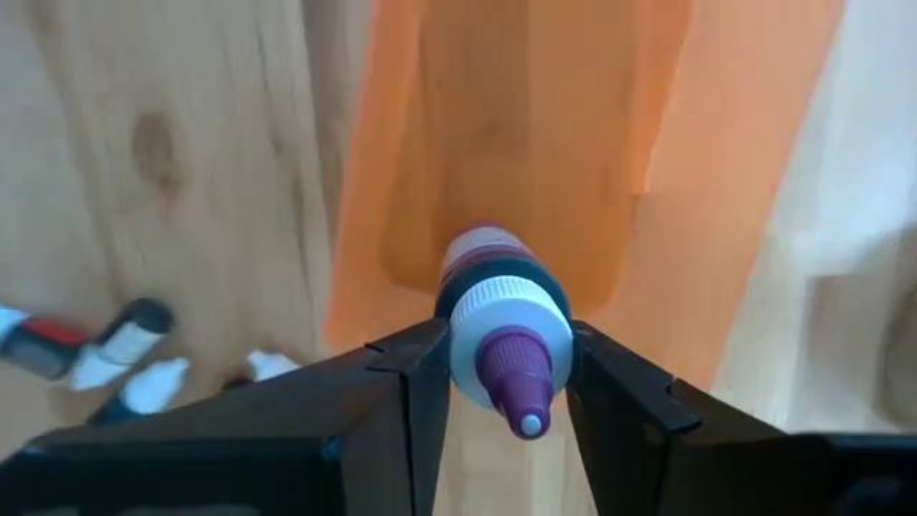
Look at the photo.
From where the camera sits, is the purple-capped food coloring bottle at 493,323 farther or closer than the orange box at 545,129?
closer
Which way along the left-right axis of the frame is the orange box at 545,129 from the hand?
right
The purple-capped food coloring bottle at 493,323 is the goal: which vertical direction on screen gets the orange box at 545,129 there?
down
